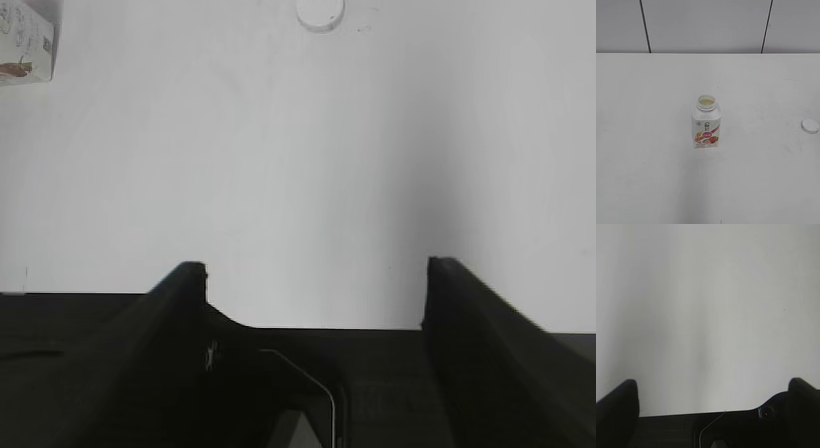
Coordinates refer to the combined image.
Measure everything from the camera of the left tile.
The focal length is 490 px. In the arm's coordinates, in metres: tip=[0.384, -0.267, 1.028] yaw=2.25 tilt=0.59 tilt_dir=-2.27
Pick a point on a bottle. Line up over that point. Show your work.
Bottle: pixel (24, 42)
Where the gripper would land: (354, 276)
Gap right in the image ≈ -0.245 m
Gap up in the image ≈ 0.179 m
Image right, in the arm's axes = (cos(yaw), sin(yaw)) = (cos(2.25), sin(2.25)) = (-0.628, 0.778)
Image up, in the arm's axes = (-sin(yaw), cos(yaw)) = (-0.778, -0.628)
Move = gap right × image right + gap up × image up = -0.245 × (-0.628, 0.778) + 0.179 × (-0.778, -0.628) = (0.015, -0.303) m
Target = tip + move = (0.384, -0.267) + (0.015, -0.303) = (0.399, -0.570) m
Length of the move = √(0.015² + (-0.303)²) = 0.303 m
Lined up to begin with (within 0.02 m)? 0.303 ≥ 0.02, so no
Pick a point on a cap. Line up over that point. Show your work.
Cap: pixel (320, 6)
Where the gripper would land: (354, 276)
Gap right in the image ≈ -0.023 m
Gap up in the image ≈ 0.215 m
Image right, in the arm's axes = (cos(yaw), sin(yaw)) = (cos(2.25), sin(2.25)) = (-0.628, 0.778)
Image up, in the arm's axes = (-sin(yaw), cos(yaw)) = (-0.778, -0.628)
Move = gap right × image right + gap up × image up = -0.023 × (-0.628, 0.778) + 0.215 × (-0.778, -0.628) = (-0.153, -0.153) m
Target = tip + move = (0.384, -0.267) + (-0.153, -0.153) = (0.231, -0.420) m
Length of the move = √((-0.153)² + (-0.153)²) = 0.216 m
Lined up to begin with (within 0.02 m)? 0.216 ≥ 0.02, so no
